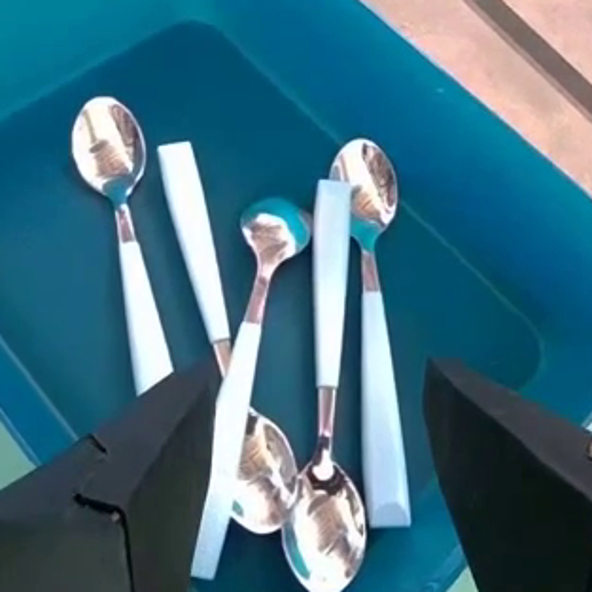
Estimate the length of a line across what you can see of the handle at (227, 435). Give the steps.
Actual size ≈ 8.9 cm
Edges: (205, 577), (245, 323)
Size in the image = √((245 − 205)² + (577 − 323)²) = 257 px
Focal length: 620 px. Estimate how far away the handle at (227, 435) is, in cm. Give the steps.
Distance = focal length × actual size ÷ size in the image = 620 × 8.9 ÷ 257 = 21.5 cm
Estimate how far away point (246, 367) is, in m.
0.228
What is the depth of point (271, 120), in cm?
28.8
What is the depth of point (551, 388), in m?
0.233
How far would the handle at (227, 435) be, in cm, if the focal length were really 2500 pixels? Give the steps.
Distance = focal length × actual size ÷ size in the image = 2500 × 8.9 ÷ 257 = 86.6 cm
